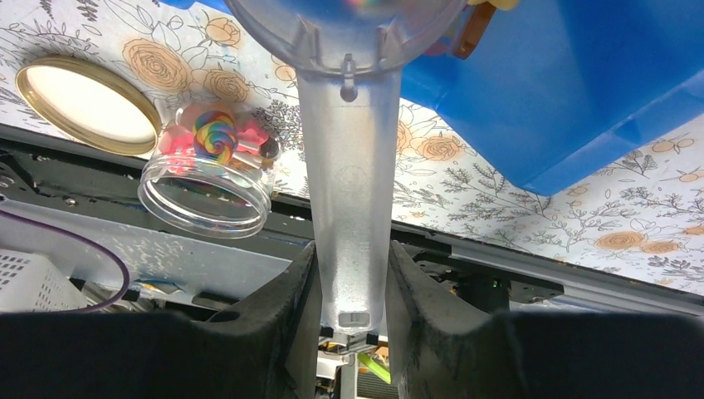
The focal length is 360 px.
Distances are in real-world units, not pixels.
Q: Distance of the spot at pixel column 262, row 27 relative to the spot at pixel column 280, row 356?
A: 0.061 m
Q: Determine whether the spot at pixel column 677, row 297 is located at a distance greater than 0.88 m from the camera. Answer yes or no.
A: no
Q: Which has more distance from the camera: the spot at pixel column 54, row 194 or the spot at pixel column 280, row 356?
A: the spot at pixel column 54, row 194
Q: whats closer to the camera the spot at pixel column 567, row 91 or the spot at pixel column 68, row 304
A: the spot at pixel column 567, row 91
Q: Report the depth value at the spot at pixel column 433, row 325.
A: 0.064 m
